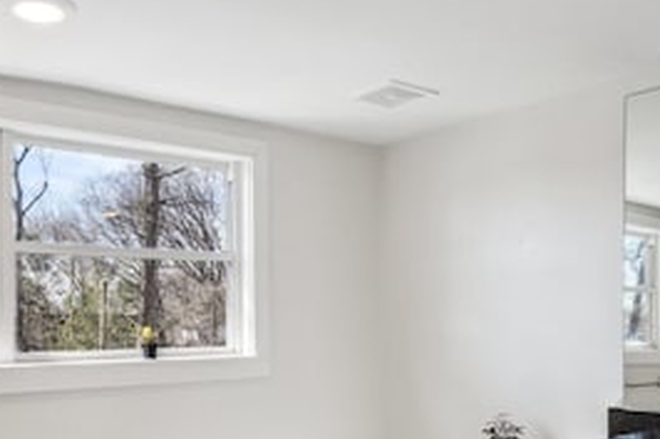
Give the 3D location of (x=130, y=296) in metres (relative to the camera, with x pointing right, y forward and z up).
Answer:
(-0.77, 2.75, -0.30)

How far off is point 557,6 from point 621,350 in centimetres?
115

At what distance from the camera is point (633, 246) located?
252 cm

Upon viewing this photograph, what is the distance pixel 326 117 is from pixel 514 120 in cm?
72

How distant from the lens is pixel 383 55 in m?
2.34

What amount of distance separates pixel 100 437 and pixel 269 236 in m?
1.06

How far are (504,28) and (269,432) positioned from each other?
5.71ft

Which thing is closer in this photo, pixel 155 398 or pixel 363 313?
pixel 155 398

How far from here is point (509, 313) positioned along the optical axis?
2.85 metres

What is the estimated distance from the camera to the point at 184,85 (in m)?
2.58

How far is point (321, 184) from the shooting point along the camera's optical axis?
128 inches

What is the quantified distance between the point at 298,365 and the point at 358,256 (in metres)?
0.60

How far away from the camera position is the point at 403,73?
2.50 meters

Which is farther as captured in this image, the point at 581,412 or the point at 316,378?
the point at 316,378

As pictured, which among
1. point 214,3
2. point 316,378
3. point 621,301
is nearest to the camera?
point 214,3

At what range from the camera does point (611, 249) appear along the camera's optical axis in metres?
2.57

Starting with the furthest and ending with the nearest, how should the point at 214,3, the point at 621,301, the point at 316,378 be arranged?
1. the point at 316,378
2. the point at 621,301
3. the point at 214,3

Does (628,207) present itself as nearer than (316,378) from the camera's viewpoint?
Yes

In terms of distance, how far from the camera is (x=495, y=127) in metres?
3.00

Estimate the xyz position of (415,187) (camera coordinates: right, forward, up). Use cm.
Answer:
(37, 330, 12)

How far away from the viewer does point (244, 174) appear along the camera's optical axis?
3064 mm

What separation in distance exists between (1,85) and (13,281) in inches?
25.4

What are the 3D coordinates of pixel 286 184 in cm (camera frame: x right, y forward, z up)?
(-19, 313, 13)
